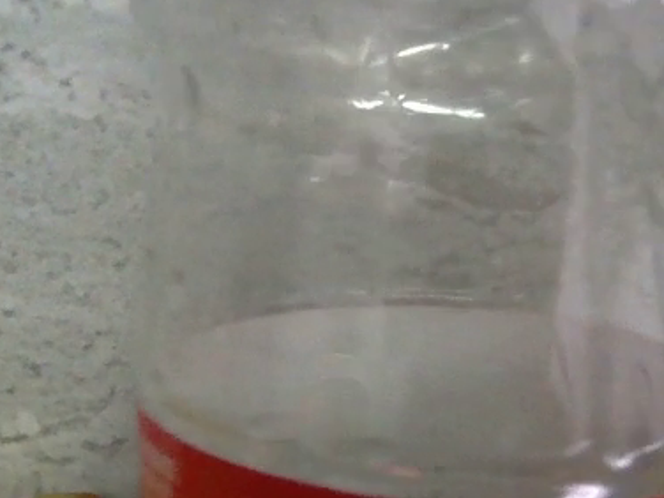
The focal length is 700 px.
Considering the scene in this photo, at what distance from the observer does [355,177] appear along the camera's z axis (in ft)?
0.32

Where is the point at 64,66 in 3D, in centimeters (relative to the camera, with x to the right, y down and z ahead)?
(-3.3, -2.2, 8.7)

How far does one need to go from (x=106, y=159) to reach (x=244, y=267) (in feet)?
0.07

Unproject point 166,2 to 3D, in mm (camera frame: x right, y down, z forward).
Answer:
(-21, -31, 89)

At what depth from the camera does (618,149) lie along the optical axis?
4.29 inches

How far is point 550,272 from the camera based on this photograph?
0.354ft

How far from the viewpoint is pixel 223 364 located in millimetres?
91

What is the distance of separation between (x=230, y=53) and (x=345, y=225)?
28 mm

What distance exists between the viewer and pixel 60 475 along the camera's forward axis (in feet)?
0.30

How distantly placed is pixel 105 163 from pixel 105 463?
4.0 cm

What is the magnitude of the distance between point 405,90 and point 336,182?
0.054 feet

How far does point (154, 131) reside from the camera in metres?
0.09

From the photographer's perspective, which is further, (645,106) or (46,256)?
(645,106)

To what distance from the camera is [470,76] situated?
0.331 ft

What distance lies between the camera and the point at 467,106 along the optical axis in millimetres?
101
